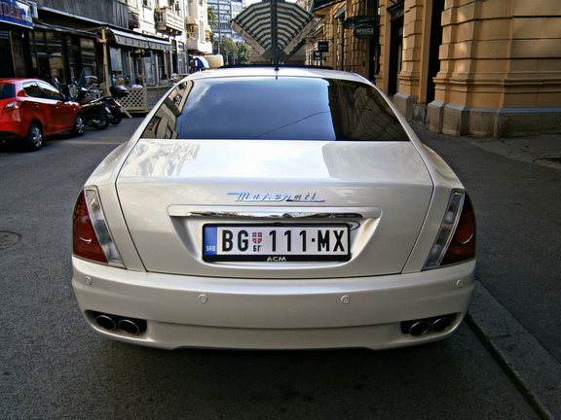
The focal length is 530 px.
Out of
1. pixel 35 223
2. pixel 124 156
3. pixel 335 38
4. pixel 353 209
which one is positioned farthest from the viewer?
pixel 335 38

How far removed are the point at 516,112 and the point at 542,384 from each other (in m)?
9.16

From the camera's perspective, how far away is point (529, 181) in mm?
6914

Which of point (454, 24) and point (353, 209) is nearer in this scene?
point (353, 209)

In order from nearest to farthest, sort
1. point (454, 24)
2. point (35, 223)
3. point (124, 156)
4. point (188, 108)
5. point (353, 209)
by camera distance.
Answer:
point (353, 209), point (124, 156), point (188, 108), point (35, 223), point (454, 24)

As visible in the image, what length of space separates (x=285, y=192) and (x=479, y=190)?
16.4ft

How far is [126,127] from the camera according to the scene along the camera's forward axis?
1653cm

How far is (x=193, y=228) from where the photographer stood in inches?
89.5

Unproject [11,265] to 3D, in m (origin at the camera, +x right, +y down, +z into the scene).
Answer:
(-2.22, 0.46, 4.36)

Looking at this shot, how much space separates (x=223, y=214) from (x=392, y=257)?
750 mm

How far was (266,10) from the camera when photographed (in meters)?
20.2

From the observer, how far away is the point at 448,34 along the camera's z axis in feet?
39.4

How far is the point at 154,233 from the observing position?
2.28 metres

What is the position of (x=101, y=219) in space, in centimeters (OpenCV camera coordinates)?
(-80, 4, 238)

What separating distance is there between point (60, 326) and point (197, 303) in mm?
1510

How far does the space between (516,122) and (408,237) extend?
9.50 m

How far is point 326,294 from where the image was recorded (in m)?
2.24

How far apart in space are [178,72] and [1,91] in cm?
4221

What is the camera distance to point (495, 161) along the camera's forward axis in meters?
8.42

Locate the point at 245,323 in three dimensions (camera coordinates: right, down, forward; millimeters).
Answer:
(-147, 481, 2249)

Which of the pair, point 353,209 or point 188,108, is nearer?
point 353,209

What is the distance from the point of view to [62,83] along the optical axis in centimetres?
2432

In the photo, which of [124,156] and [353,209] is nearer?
[353,209]
